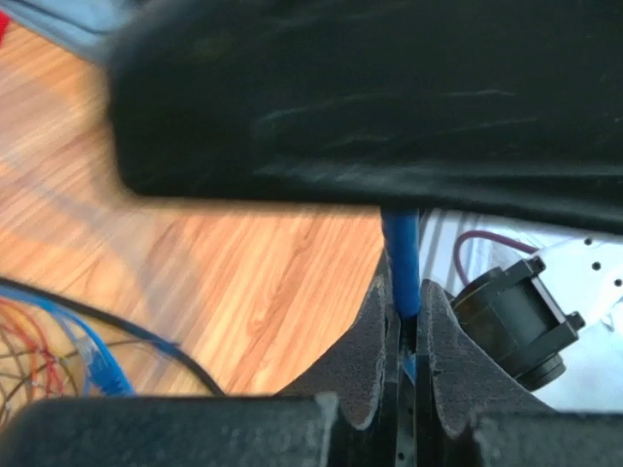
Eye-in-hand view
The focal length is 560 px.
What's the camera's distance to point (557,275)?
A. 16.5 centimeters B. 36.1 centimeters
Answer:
B
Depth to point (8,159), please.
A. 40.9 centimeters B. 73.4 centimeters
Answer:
A
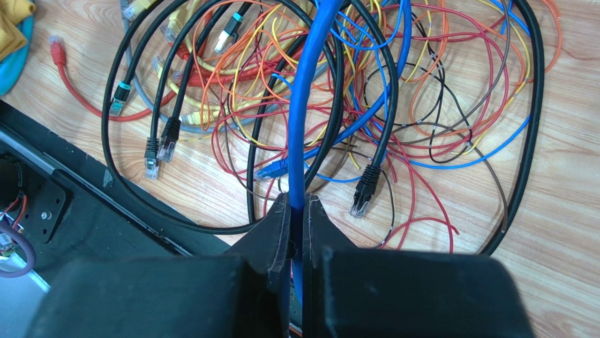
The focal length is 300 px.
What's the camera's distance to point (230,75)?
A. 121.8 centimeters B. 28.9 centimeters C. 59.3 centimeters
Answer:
B
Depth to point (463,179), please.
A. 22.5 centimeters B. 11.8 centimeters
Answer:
A
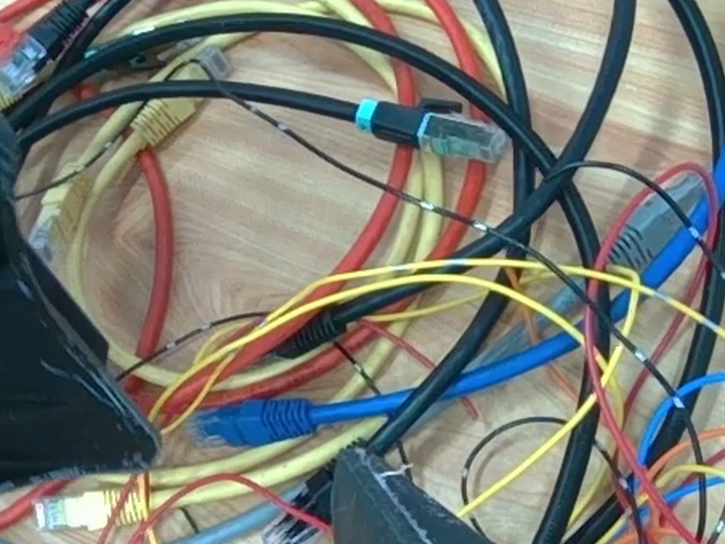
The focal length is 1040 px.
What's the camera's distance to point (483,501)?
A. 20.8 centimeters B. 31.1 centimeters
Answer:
B
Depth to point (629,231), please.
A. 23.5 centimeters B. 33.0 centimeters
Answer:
B
